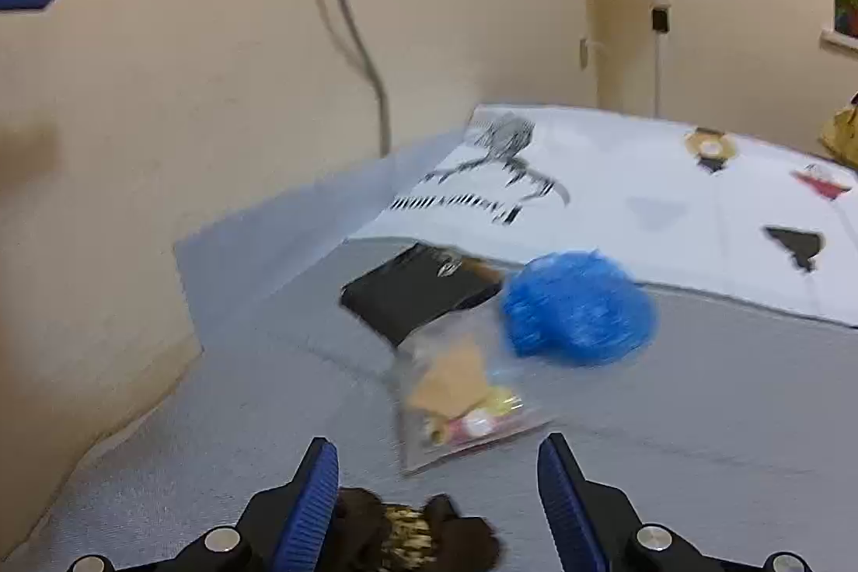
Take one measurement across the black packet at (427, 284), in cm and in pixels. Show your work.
Physical size ≈ 8.5 cm
Edge pixels: (360, 320), (475, 259)
Apparent size = √((475 - 360)² + (320 - 259)²) = 130 px
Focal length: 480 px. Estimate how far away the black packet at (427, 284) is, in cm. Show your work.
Distance = focal length · physical size / apparent size = 480 · 8.5 / 130 = 31.4 cm
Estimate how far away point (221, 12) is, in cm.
22.2
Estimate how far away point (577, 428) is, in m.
0.208
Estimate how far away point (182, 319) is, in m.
0.261
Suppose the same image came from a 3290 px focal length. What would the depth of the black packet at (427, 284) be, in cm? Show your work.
Distance = focal length · physical size / apparent size = 3290 · 8.5 / 130 = 215.1 cm
